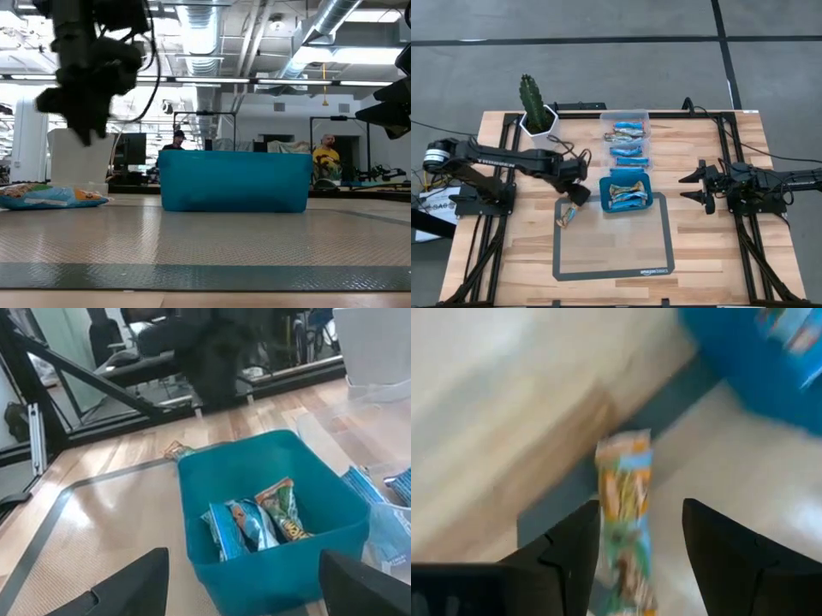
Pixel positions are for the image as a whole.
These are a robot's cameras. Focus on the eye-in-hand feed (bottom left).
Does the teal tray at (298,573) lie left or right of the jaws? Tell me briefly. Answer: The teal tray at (298,573) lies to the gripper's right.
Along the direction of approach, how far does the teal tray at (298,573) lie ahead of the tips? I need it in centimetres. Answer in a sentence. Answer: In the gripper's forward direction, the gap from the tips to the teal tray at (298,573) measures 10.7cm.
